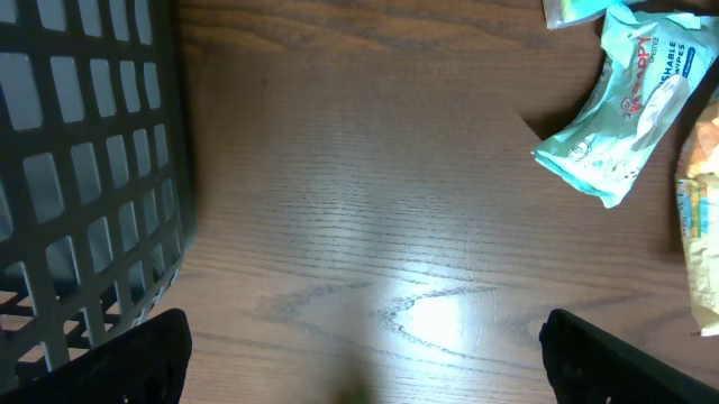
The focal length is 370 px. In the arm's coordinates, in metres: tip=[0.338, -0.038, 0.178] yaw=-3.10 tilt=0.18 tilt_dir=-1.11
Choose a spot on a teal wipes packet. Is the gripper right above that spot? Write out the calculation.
Teal wipes packet: pixel (660, 46)
Where the gripper would land: (379, 175)
Offset right in the image: about 0.152 m
Offset up in the image: about 0.086 m
Image right, in the arm's axes = (cos(yaw), sin(yaw)) = (cos(-3.10), sin(-3.10)) = (-0.999, -0.042)
Image up, in the arm's axes = (-sin(yaw), cos(yaw)) = (0.042, -0.999)
Move = offset right * image right + offset up * image up = 0.152 * (-0.999, -0.042) + 0.086 * (0.042, -0.999) = (-0.148, -0.092) m
New position = tip + move = (0.338, -0.038) + (-0.148, -0.092) = (0.190, -0.130) m
Distance to move = sqrt((-0.148)^2 + (-0.092)^2) = 0.174 m
Lined up (within 0.02 m)? 0.174 >= 0.02, so no
